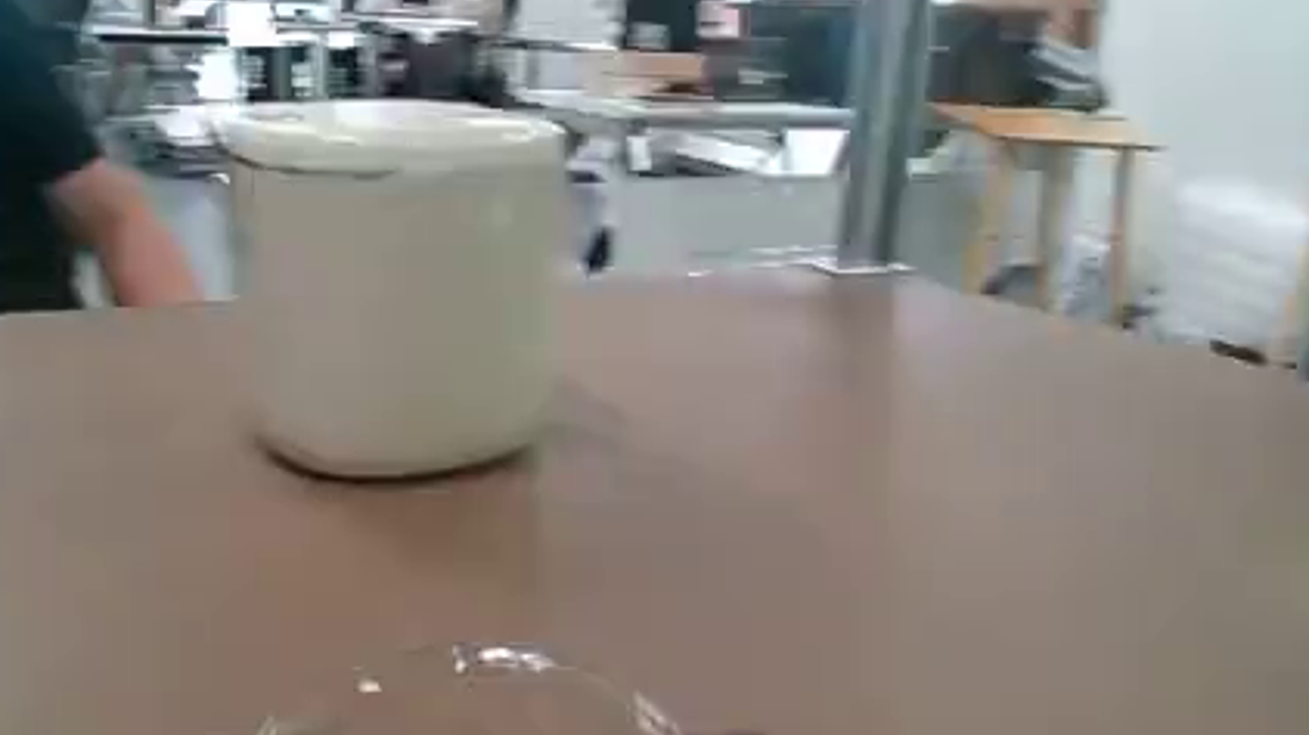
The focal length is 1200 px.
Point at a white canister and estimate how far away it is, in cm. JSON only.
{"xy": [404, 224], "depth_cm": 43.9}
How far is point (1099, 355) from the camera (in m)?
0.722
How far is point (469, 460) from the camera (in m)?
0.491
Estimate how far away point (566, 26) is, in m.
6.180
